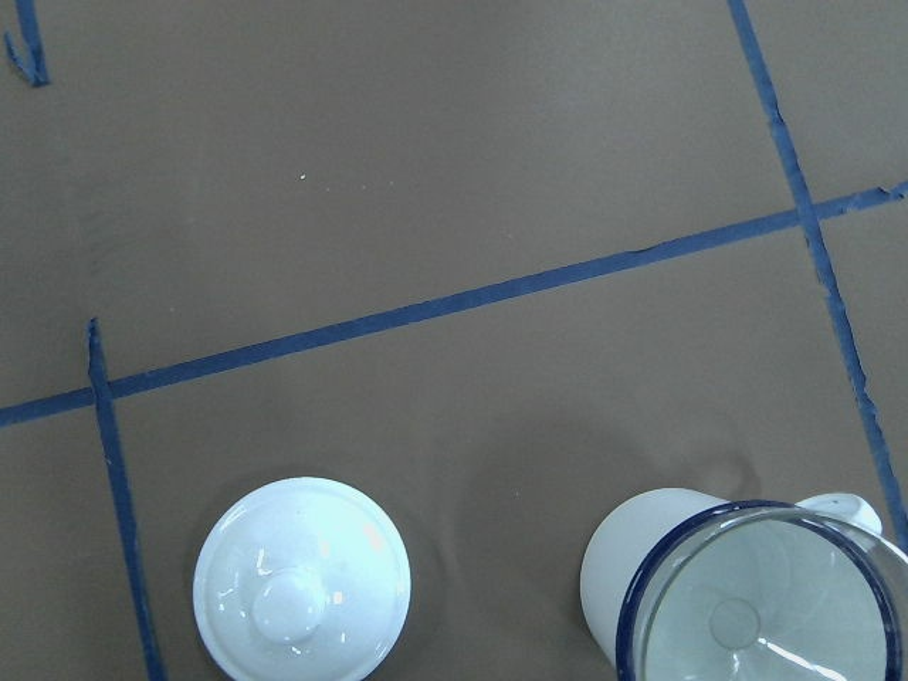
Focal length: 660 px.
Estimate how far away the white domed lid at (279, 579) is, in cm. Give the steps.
Real size ≈ 10.7 cm
Endpoints: (195, 579), (409, 579)
Apparent size = 409 - 195 = 214 px
Depth = focal length * real size / apparent size = 660 * 10.7 / 214 = 33.0 cm
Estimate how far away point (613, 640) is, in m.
0.295
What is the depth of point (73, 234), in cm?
36.0
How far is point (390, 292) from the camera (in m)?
0.361
